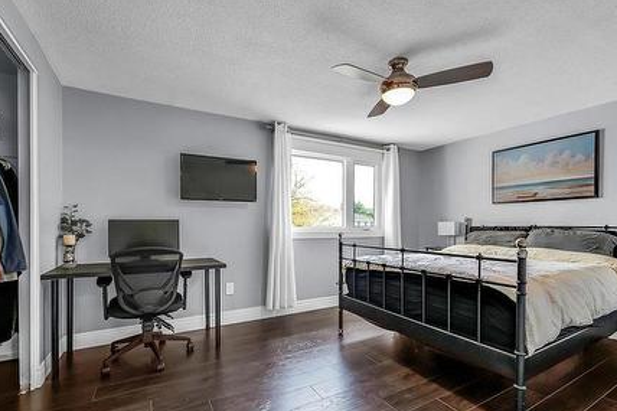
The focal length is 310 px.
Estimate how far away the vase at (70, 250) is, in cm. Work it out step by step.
Endpoints: (69, 233), (69, 264)
Physical size ≈ 25.2 cm
Size in the image = 264 - 233 = 31 px
Depth = focal length · physical size / size in the image = 310 · 25.2 / 31 = 252.0 cm
